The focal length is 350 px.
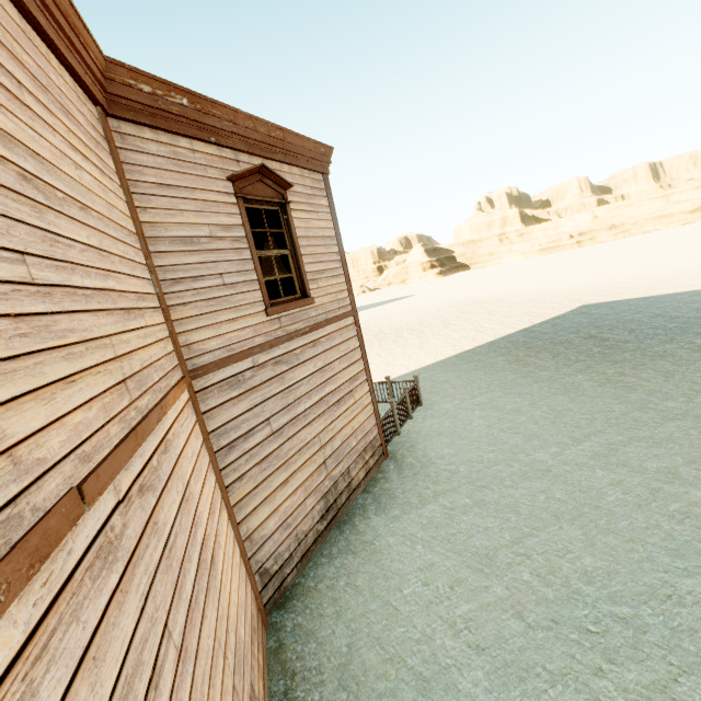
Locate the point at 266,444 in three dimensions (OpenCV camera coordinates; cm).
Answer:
(-126, 141, 529)

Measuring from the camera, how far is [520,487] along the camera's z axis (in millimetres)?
6500

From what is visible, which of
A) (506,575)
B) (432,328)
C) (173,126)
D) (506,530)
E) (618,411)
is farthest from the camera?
(432,328)

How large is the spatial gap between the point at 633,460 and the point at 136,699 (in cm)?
799

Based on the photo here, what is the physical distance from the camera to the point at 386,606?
4.79 m

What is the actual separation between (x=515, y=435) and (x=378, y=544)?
14.4 ft

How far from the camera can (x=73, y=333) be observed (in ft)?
6.49

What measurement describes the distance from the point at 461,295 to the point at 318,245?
119 ft

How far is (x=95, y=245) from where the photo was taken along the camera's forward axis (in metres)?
2.62

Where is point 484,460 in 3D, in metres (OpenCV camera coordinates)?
(2.91, 2.39, 7.60)

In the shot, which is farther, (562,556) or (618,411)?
(618,411)

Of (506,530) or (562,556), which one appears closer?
(562,556)

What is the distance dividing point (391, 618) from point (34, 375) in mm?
4964

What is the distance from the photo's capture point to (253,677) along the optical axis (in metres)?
3.64

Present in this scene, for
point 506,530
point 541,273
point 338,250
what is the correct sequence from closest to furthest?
point 506,530 < point 338,250 < point 541,273

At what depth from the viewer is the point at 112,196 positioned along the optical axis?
331 cm

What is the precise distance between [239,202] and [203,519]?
4.26m

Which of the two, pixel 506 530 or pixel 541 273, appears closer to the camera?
pixel 506 530

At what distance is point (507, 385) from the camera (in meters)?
11.4

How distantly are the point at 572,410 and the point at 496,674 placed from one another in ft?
22.4

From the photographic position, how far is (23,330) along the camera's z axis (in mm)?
1566

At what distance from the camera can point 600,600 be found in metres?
4.24

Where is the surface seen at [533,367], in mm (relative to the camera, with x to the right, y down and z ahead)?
(6518, 603, 12453)
